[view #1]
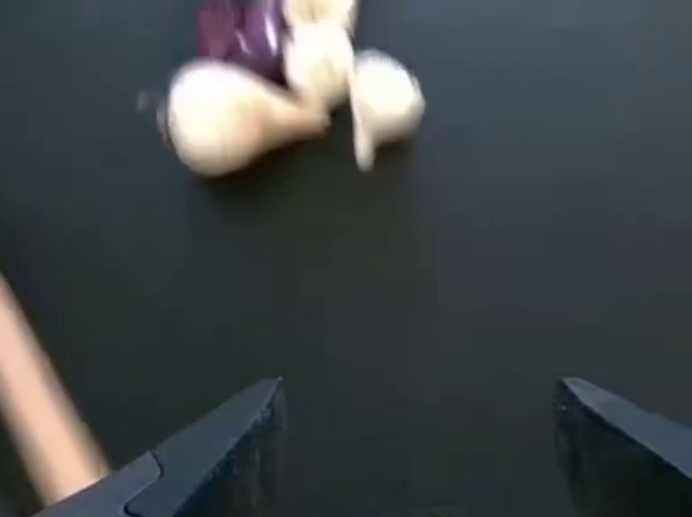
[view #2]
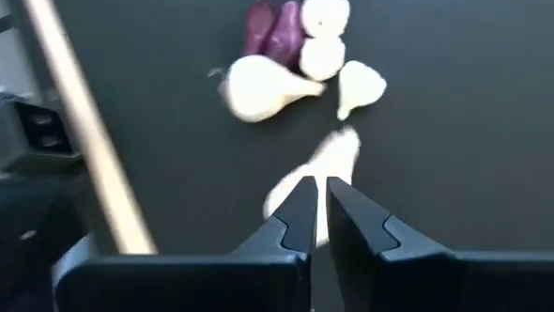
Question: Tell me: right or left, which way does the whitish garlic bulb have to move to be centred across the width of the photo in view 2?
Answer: Left

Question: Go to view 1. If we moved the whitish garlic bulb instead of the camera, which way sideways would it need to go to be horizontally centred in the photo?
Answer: Right

